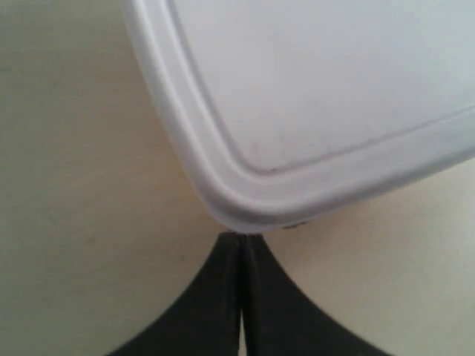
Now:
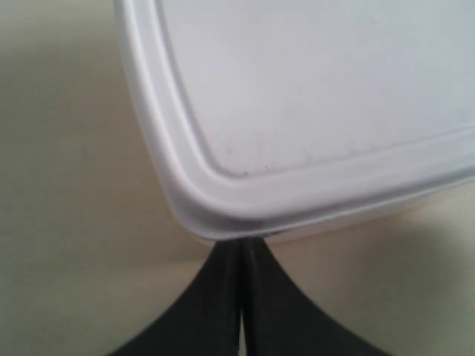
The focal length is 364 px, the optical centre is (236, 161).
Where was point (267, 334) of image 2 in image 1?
on the gripper
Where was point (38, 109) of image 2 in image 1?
out of view
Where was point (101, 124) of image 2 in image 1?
out of view
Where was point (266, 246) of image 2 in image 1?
on the gripper
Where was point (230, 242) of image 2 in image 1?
on the gripper
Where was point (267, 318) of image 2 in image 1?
on the gripper
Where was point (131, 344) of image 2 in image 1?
on the gripper
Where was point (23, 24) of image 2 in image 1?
out of view
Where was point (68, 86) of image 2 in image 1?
out of view
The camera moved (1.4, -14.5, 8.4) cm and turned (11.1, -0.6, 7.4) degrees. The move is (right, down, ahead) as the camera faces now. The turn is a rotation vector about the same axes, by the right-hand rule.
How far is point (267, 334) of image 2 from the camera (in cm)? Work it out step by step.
Same point in image 1: it moves with the camera, so can't triangulate
Depth: about 6.4 cm
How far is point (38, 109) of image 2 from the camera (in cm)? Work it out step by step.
Same point in image 1: out of view, so can't triangulate
Depth: about 18.3 cm
